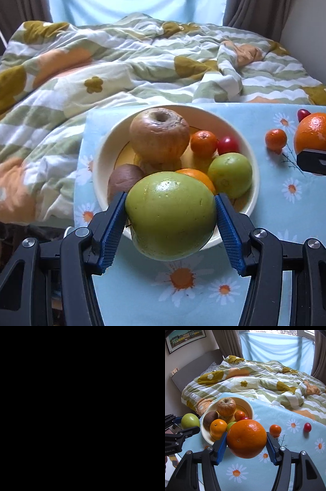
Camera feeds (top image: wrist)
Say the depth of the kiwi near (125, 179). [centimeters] Approx. 19.7 cm.
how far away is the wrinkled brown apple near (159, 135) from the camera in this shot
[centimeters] Approx. 20.4 cm.
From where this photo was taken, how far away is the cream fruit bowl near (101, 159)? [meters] Approx. 0.223 m.
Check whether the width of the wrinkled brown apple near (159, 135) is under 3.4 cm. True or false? False.
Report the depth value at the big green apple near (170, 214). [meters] Approx. 0.090 m.
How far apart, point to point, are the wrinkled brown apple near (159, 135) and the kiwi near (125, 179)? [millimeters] Approx. 59 mm.
